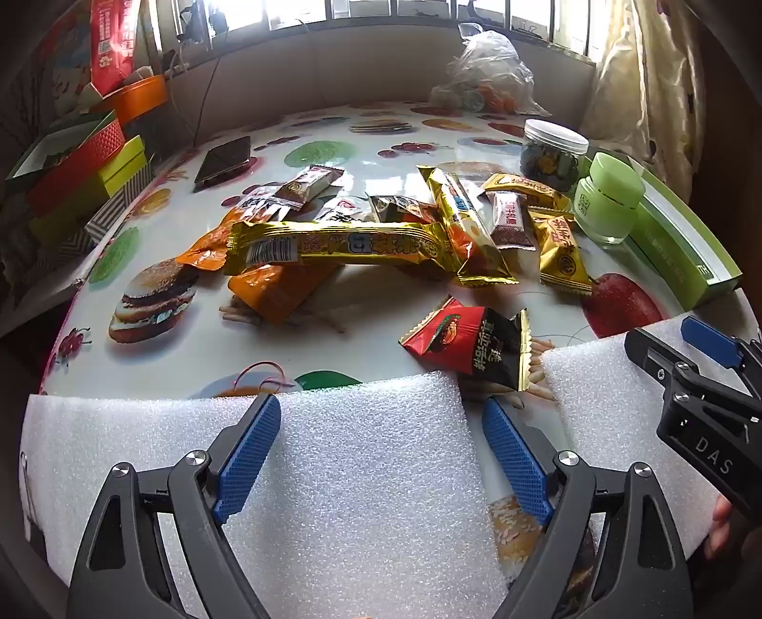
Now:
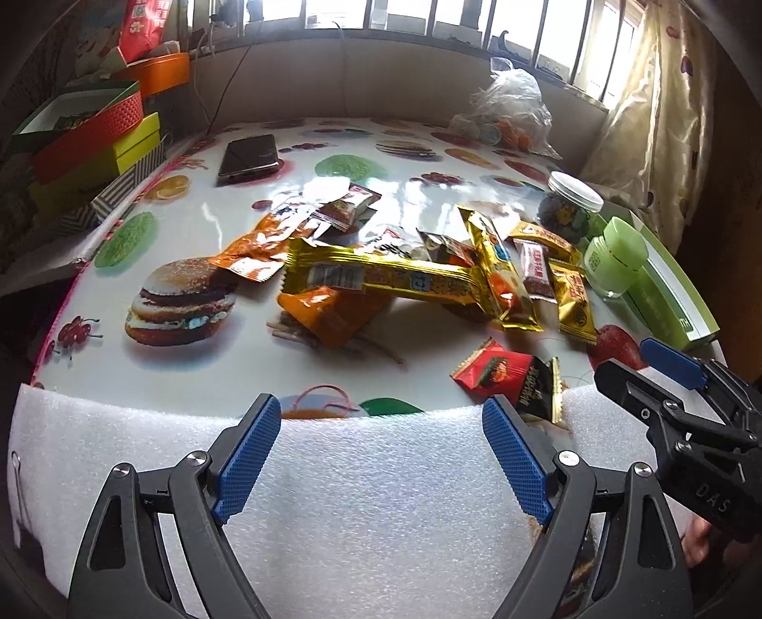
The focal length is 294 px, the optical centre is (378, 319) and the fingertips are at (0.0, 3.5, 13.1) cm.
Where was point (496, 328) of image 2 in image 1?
[459, 285]
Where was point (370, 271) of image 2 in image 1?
[305, 240]
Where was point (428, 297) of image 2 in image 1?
[375, 259]
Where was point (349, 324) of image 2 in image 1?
[292, 299]
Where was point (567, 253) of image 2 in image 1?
[550, 199]
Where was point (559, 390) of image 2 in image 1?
[529, 350]
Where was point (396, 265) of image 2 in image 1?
[331, 229]
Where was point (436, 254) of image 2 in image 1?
[385, 215]
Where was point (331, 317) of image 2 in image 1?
[275, 294]
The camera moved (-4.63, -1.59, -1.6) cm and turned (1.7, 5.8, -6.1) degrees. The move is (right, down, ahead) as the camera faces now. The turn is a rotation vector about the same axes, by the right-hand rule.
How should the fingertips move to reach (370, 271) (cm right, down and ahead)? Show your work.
Match in image 1: (305, 240)
Lens distortion: small
Corrected for the turn = (305, 240) rotated by (-1.7, -5.8, 6.1) degrees = (282, 238)
Disparity in x = 282 − 370 = -88 px
Pixels from centre = 282 − 378 = -96 px
Depth = (focal length × move right − pixels from centre × move ahead) ÷ disparity = (294 × (-4.63) − (-96) × (-1.6)) ÷ (-88) = (-1361.22 − 153.6) ÷ (-88) = -1514.82 ÷ (-88) = 17.2 cm
Right of the camera = (x − centre x) × depth ÷ focal length = (370 − 378) × 17.2 ÷ 294 = -0.5 cm
Down from the camera = (y − centre y) × depth ÷ focal length = (271 − 319) × 17.2 ÷ 294 = -2.8 cm
From the fingertips = (right, down, depth) − fingertips = (-0.5, -2.8, 17.2) − (0.0, 3.5, 13.1) = (-0.5, -6.3, 4.1) cm
Between the fingers? no
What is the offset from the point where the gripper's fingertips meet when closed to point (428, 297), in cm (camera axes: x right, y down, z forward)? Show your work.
Match in image 1: (375, 259)
Lens distortion: small
Corrected for the turn = (375, 259) rotated by (-1.7, -5.8, 6.1) degrees = (351, 266)
Disparity in x = 351 − 428 = -77 px
Pixels from centre = 351 − 378 = -27 px
Depth = (focal length × move right − pixels from centre × move ahead) ÷ disparity = (294 × (-4.63) − (-27) × (-1.6)) ÷ (-77) = (-1361.22 − 43.2) ÷ (-77) = -1404.42 ÷ (-77) = 18.2 cm
Right of the camera = (x − centre x) × depth ÷ focal length = (428 − 378) × 18.2 ÷ 294 = 3.1 cm
Down from the camera = (y − centre y) × depth ÷ focal length = (297 − 319) × 18.2 ÷ 294 = -1.4 cm
From the fingertips = (right, down, depth) − fingertips = (3.1, -1.4, 18.2) − (0.0, 3.5, 13.1) = (3.1, -4.9, 5.1) cm
Between the fingers? no
